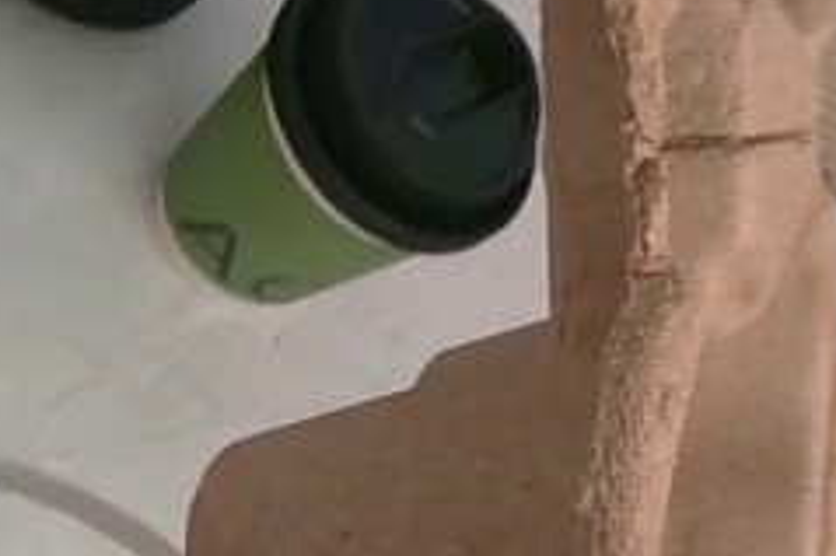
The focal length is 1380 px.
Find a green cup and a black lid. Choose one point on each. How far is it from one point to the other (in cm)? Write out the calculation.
Green cup: at (369, 148), depth ~ 37.1 cm
Black lid: at (407, 89), depth ~ 38.3 cm
Gap in the image plane ~ 2.1 cm
Depth gap = 38.3 - 37.1 = 1.2 cm
Straight-line distance = sqrt(gap in the image plane**2 + depth gap**2) = sqrt(2.1**2 + 1.2**2) = 2.4 cm
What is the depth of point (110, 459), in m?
0.425
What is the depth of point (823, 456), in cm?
11.2
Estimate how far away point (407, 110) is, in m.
0.381
